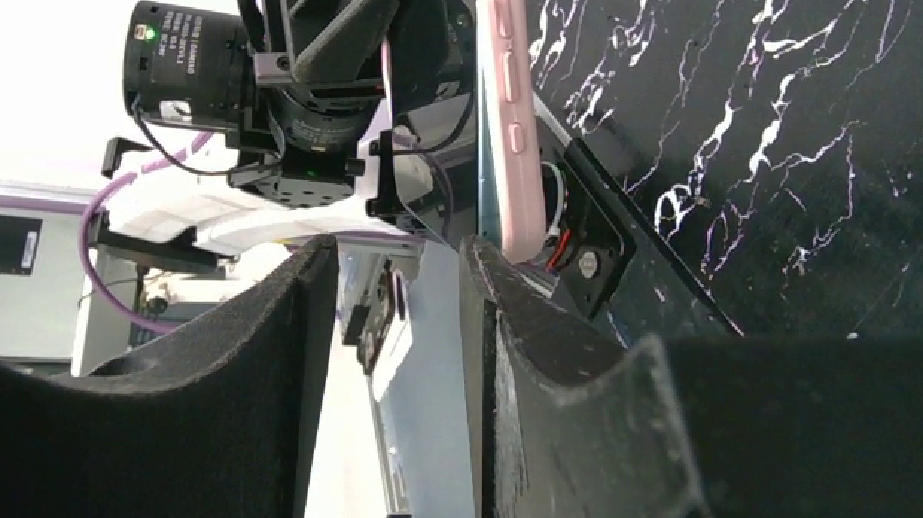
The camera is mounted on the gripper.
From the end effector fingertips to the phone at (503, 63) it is 5cm.
